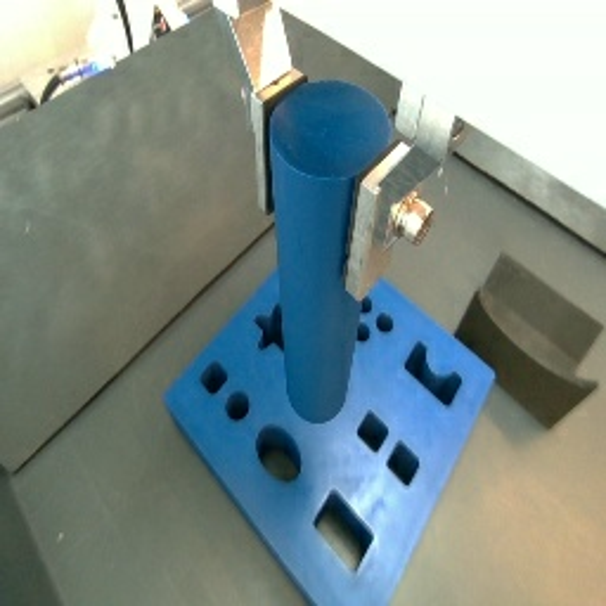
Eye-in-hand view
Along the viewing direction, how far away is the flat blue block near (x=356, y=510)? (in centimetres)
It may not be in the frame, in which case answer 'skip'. 30.4 centimetres
